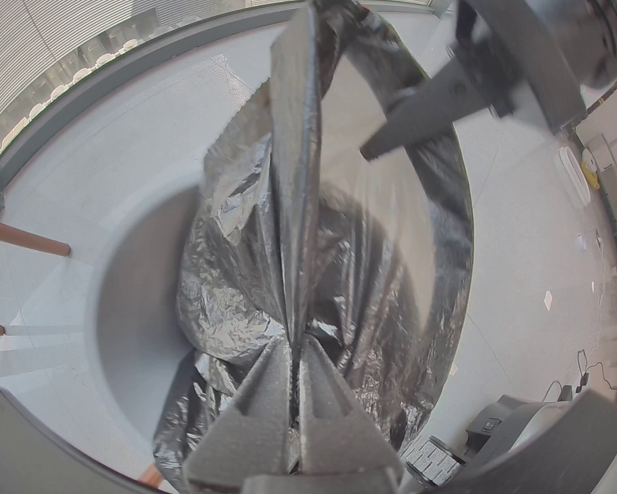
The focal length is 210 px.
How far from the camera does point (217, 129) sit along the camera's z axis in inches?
16.86

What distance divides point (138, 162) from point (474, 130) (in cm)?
111.9

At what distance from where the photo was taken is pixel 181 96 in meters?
0.436

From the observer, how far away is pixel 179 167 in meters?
0.387

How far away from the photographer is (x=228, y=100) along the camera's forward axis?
45.9cm

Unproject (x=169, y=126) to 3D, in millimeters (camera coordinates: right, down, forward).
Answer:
(-335, -290, 406)

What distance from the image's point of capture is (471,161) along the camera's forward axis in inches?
23.15

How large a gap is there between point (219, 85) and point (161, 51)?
0.249 m

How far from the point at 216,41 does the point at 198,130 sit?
46.8cm

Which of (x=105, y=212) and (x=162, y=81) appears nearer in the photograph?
(x=105, y=212)

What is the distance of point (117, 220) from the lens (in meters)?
0.330

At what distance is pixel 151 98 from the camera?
0.416m

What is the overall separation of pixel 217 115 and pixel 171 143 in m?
0.136

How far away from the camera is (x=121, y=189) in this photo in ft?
1.134

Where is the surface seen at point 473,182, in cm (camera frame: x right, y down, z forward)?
(51.7, -18.6, 56.0)

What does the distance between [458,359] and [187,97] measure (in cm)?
93.0

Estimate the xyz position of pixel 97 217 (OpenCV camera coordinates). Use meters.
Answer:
(-0.438, -0.054, 0.320)

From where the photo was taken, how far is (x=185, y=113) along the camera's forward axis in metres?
0.424

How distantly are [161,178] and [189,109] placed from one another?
21.6 centimetres
